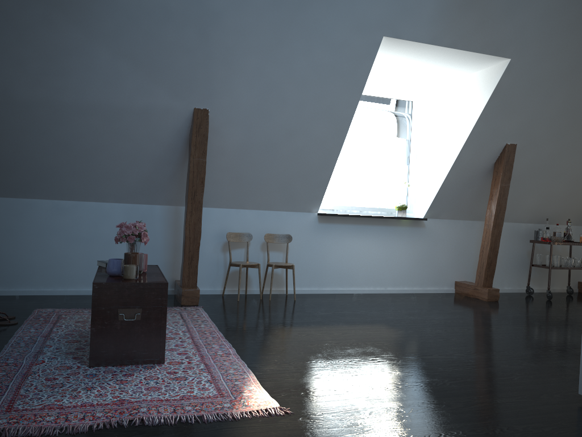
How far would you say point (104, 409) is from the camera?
2.31 m

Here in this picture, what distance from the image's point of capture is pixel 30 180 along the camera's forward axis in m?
4.82

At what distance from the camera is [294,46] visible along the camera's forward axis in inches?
176

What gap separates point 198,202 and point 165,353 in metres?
1.89

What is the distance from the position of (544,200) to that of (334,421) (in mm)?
5509

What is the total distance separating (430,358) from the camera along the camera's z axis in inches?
135

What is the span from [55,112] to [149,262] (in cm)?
176

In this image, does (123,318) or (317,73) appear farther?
(317,73)

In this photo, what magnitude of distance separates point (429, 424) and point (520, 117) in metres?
4.31

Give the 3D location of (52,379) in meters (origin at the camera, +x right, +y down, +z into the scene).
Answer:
(-1.26, 0.85, 2.66)

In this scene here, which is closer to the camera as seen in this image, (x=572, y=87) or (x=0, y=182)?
(x=0, y=182)

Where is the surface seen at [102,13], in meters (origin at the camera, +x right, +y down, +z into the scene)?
(-1.48, -1.60, 3.95)

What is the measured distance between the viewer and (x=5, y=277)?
16.1 feet

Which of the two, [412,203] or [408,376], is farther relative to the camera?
[412,203]

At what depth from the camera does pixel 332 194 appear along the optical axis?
22290 millimetres

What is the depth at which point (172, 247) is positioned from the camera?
213 inches

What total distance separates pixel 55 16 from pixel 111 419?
10.3ft

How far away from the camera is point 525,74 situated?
5212 millimetres

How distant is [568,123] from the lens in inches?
229

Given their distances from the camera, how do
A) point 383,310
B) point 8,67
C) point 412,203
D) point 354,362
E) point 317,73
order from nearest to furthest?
point 354,362 < point 8,67 < point 317,73 < point 383,310 < point 412,203

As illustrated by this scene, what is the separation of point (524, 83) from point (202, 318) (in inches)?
160

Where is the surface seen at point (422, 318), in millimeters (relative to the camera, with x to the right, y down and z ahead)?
(1239, 949, 4767)

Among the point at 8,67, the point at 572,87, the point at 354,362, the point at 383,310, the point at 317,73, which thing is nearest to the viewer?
the point at 354,362
